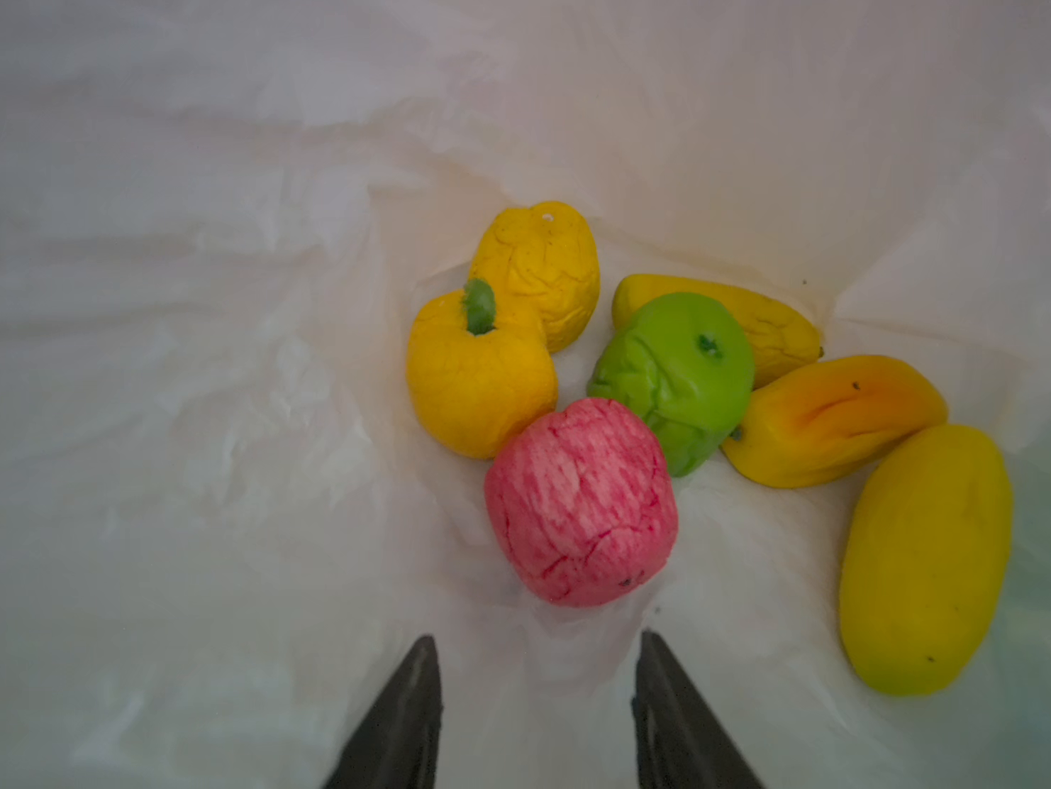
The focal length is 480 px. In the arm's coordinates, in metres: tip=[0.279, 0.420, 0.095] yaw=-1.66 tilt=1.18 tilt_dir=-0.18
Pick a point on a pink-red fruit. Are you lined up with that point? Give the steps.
Pink-red fruit: at (581, 501)
Going straight down, the gripper lands at: (488, 715)
Offset right in the image: about 0.017 m
Offset up in the image: about 0.045 m
Image right, in the arm's axes = (cos(yaw), sin(yaw)) = (cos(-1.66), sin(-1.66)) = (-0.089, -0.996)
Image up, in the arm's axes = (-sin(yaw), cos(yaw)) = (0.996, -0.089)
Move = offset right * image right + offset up * image up = 0.017 * (-0.089, -0.996) + 0.045 * (0.996, -0.089) = (0.043, -0.021) m
New position = tip + move = (0.279, 0.420) + (0.043, -0.021) = (0.322, 0.399) m
Length of the move = sqrt(0.043^2 + (-0.021)^2) = 0.048 m
Lined up (within 0.02 m)? 0.048 >= 0.02, so no
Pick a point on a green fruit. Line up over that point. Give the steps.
Green fruit: at (678, 379)
Going straight down, the gripper lands at: (488, 715)
Offset right in the image: about 0.058 m
Offset up in the image: about 0.096 m
Image right, in the arm's axes = (cos(yaw), sin(yaw)) = (cos(-1.66), sin(-1.66)) = (-0.089, -0.996)
Image up, in the arm's axes = (-sin(yaw), cos(yaw)) = (0.996, -0.089)
Move = offset right * image right + offset up * image up = 0.058 * (-0.089, -0.996) + 0.096 * (0.996, -0.089) = (0.090, -0.066) m
New position = tip + move = (0.279, 0.420) + (0.090, -0.066) = (0.369, 0.354) m
Length of the move = sqrt(0.090^2 + (-0.066)^2) = 0.112 m
Lined up to begin with (within 0.02 m)? 0.112 >= 0.02, so no
